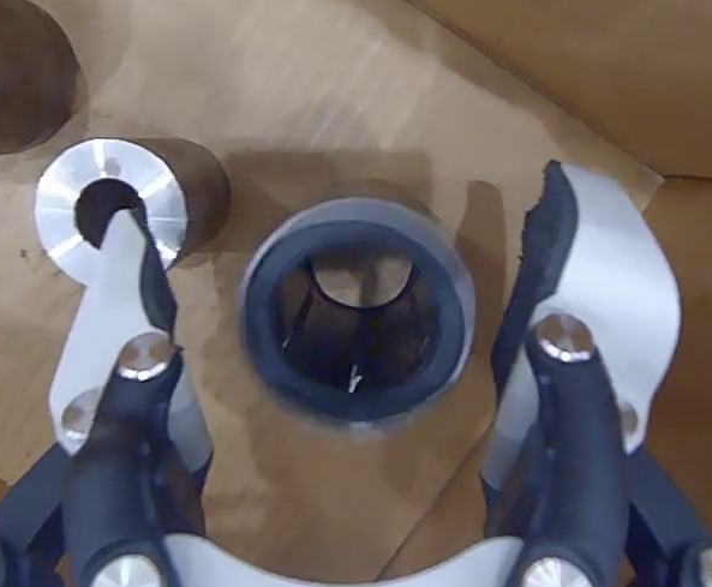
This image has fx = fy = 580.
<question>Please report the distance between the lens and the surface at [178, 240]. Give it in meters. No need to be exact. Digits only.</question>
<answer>0.14</answer>
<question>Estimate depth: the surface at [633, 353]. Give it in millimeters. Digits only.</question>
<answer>86</answer>
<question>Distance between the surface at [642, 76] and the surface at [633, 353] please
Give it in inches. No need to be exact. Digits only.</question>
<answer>3</answer>
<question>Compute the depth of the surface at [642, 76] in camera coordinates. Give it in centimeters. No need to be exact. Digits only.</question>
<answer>12</answer>
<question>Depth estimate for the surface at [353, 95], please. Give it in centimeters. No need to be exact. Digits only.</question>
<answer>18</answer>
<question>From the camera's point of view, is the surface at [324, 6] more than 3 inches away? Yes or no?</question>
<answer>Yes.</answer>
